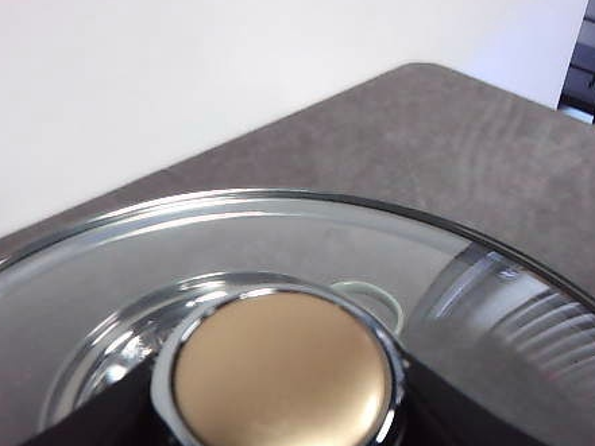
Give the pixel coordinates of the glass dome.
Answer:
(27, 314)

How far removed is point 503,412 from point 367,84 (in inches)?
36.91

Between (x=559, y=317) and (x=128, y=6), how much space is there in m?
0.655

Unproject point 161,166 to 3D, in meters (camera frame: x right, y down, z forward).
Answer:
(-0.188, -0.078, 0.842)

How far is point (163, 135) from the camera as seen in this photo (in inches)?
32.36

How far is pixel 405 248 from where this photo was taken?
0.185 m

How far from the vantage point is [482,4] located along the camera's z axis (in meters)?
1.198

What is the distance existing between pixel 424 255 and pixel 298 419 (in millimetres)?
104

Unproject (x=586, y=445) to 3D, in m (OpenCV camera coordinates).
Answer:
(0.069, 0.053, 0.148)

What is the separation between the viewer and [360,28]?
3.244 ft

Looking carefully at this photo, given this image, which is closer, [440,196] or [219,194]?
[219,194]

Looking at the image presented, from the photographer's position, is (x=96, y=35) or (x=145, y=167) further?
(x=145, y=167)

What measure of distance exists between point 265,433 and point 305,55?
0.893 meters

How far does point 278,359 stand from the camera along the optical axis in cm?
9.6

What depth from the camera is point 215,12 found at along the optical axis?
0.785 meters

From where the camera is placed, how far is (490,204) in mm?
783

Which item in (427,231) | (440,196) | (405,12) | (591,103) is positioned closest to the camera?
(427,231)

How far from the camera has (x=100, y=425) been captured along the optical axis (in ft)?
0.305
